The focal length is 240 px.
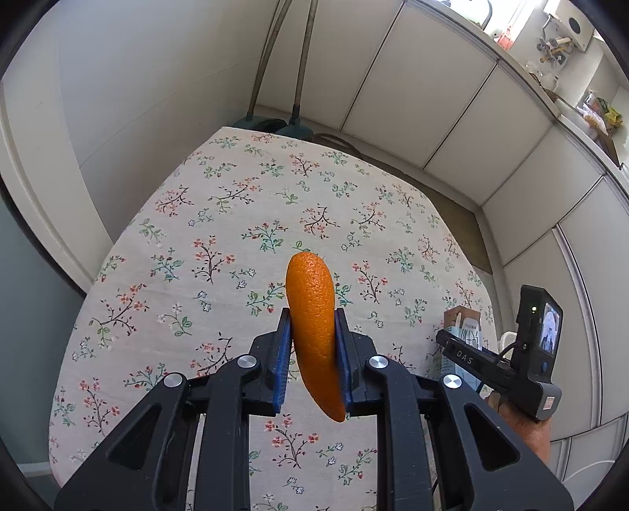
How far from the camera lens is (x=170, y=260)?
239 millimetres

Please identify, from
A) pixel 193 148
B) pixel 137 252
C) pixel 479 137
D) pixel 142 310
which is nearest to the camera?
pixel 142 310

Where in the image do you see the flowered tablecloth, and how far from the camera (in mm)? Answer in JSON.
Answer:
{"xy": [220, 220], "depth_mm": 288}

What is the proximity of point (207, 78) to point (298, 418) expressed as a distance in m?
0.711

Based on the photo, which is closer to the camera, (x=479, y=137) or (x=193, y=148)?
(x=193, y=148)

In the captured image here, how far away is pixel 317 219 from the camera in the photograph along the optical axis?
33.2 centimetres

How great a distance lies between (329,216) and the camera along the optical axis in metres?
0.341

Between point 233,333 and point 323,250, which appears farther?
point 323,250

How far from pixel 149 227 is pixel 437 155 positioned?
3.457 feet

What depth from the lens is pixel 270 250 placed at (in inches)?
11.42

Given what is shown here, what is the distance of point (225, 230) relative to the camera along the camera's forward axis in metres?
0.283

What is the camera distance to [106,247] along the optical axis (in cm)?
22.4

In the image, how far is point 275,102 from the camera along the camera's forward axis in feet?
2.725

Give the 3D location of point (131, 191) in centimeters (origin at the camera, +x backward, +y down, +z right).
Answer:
(-37.4, -13.2, -37.0)

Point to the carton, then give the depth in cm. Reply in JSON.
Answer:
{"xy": [466, 326], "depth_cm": 27.5}

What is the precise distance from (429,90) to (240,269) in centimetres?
90.7

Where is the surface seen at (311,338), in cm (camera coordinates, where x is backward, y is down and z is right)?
(-10.1, 3.5, -0.1)

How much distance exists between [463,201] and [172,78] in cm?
127.3

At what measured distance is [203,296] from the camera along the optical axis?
0.233m
